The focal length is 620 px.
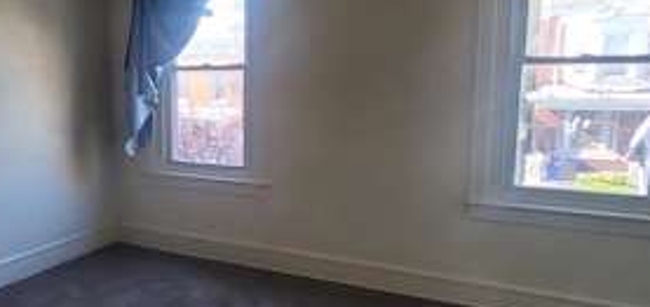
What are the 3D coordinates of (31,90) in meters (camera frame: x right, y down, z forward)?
(-1.83, -0.40, 3.56)

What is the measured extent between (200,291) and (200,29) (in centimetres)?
171

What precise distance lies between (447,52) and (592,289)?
4.50 feet

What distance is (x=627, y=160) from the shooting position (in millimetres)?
3302

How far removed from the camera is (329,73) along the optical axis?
12.2ft

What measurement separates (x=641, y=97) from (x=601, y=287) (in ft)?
3.07

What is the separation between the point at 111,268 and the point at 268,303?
3.73ft

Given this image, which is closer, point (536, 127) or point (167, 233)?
point (536, 127)

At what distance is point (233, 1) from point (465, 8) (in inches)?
55.1

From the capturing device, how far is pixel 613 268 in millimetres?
3347

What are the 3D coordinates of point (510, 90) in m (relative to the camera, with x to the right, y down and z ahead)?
(0.89, -0.32, 3.40)

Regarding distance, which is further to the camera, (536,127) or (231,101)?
(231,101)

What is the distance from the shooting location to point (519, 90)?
340 cm

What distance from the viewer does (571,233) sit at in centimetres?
339

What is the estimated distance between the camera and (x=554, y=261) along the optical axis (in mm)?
3437

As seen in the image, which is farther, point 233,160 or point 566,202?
point 233,160

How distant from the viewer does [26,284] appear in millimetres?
3478

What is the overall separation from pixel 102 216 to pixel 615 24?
329cm

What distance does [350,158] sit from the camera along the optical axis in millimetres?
3726

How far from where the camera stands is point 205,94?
4.12 meters

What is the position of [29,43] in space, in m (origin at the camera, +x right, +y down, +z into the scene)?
(-1.82, -0.68, 3.51)
